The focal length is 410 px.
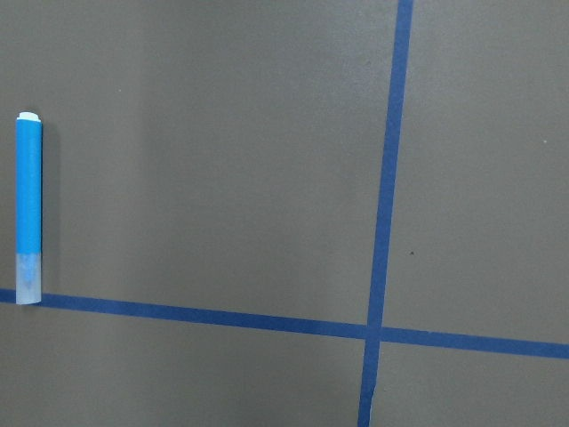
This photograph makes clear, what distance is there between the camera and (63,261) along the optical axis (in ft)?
0.963

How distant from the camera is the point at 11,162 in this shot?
29.5 centimetres

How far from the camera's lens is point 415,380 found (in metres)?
0.280

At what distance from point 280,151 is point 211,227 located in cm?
7.2

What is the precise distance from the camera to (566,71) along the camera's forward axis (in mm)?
272

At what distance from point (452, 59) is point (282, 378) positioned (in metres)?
0.247

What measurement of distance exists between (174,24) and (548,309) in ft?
1.056

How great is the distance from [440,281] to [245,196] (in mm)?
145

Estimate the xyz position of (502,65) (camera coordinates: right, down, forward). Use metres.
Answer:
(0.146, -0.098, 0.274)

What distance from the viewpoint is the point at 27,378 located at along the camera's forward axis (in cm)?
29.6

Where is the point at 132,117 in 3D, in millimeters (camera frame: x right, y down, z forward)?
(-108, -66, 289)

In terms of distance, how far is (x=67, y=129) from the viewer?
0.958 ft

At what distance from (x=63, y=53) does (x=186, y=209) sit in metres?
0.142

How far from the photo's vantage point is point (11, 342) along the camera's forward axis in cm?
29.6

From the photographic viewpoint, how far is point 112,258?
0.956 feet

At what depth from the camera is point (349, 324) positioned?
0.926 feet

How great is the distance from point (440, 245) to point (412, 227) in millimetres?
23

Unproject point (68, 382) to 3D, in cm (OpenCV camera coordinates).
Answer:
(-15.5, 12.2, 29.4)
